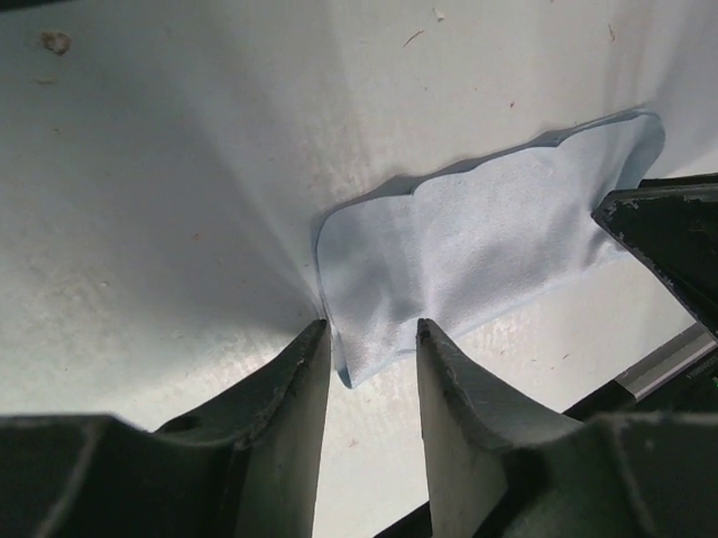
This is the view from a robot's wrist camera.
**depth of the surface at (266, 421)
No need to be exact.**
3 inches

**depth of the surface at (642, 345)
No need to be exact.**
11 inches

**distance camera the surface at (176, 216)
No need to be exact.**
4 inches

**Of the surface at (334, 262) and the surface at (134, 182), which one is farther from the camera?**
the surface at (334, 262)

**What is the depth value of the surface at (200, 499)? No need to be exact.**
2 inches

